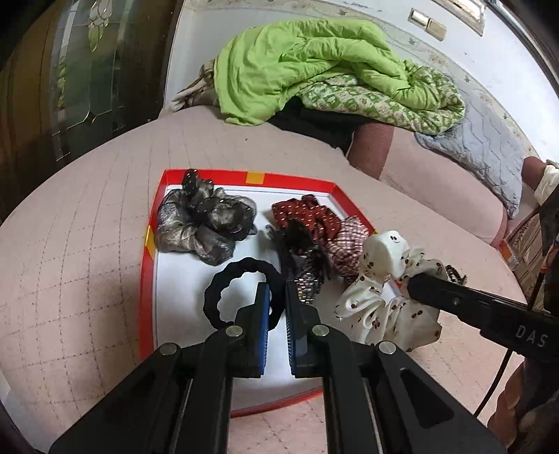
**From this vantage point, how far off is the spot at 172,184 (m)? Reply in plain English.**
About 0.250 m from the camera.

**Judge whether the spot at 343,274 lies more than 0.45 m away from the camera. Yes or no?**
no

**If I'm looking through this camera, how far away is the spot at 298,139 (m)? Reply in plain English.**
I'd estimate 0.521 m.

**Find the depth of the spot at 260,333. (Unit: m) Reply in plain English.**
I'd estimate 0.081 m.

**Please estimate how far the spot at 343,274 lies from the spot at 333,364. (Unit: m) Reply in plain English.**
Around 0.151 m, point to point.

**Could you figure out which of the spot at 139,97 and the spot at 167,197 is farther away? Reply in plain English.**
The more distant is the spot at 139,97.

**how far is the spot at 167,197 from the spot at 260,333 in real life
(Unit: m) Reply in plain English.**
Straight line: 0.160 m.

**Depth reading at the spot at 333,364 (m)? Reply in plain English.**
Roughly 0.061 m from the viewpoint.

